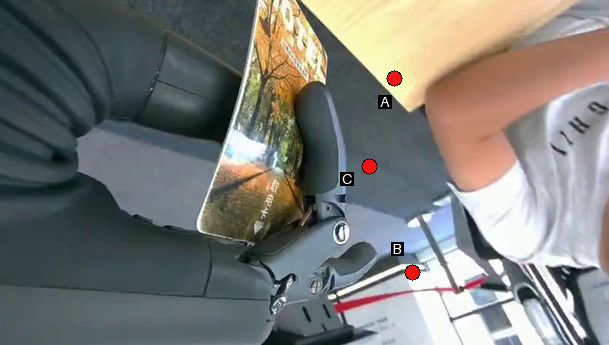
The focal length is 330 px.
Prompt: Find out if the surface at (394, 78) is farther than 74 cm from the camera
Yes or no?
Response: no

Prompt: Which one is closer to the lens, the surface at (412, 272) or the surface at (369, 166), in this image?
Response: surface at (369, 166)

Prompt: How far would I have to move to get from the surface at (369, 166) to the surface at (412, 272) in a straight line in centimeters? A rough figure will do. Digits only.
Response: 335

